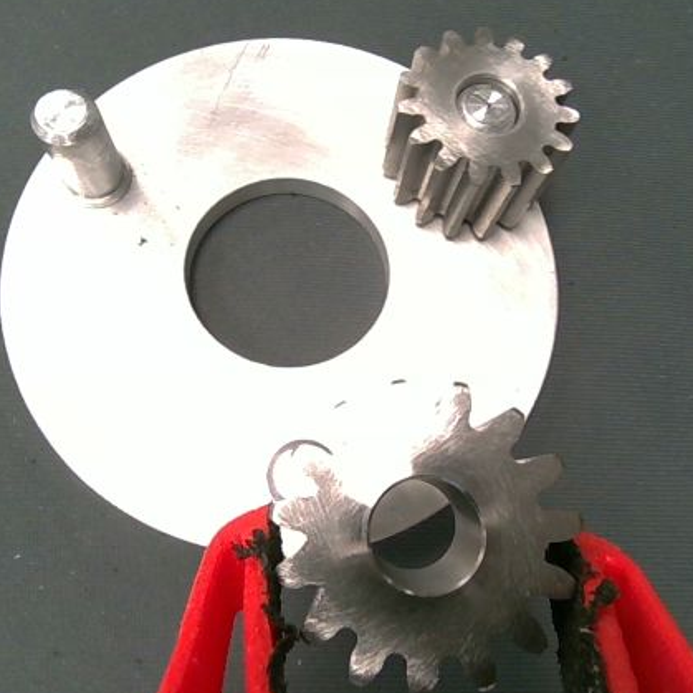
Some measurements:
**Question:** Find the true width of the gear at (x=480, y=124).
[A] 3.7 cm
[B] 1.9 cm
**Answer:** A

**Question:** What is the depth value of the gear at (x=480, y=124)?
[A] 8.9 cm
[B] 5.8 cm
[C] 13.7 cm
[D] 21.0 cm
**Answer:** C

